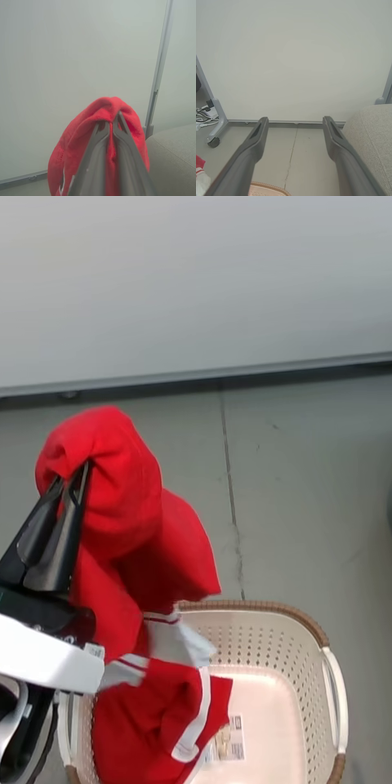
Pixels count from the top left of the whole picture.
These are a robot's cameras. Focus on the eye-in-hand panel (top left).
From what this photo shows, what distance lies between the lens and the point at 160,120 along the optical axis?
0.981 m

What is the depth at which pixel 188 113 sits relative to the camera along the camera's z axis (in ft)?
3.626

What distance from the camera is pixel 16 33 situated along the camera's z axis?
52.0cm

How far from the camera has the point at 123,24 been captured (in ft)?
2.161

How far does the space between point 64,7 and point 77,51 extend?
17.1 cm

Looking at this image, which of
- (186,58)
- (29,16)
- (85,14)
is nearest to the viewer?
(29,16)

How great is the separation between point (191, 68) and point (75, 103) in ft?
2.987

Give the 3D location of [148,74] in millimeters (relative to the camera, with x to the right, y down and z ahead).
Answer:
(320, -149, 812)

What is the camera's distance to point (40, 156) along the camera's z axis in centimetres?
68.2

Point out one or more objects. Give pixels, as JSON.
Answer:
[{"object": "clothing", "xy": [75, 147]}]

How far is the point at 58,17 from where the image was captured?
1.818 ft

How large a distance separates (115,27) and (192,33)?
59.6 centimetres

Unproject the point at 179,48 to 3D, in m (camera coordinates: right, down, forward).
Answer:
(0.542, -0.335, 0.835)

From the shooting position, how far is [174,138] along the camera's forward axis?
0.549 m

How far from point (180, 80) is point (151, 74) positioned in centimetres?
29.8

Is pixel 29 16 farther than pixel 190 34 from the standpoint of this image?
No

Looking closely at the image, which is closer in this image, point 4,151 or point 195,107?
point 4,151

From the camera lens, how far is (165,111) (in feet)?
3.213
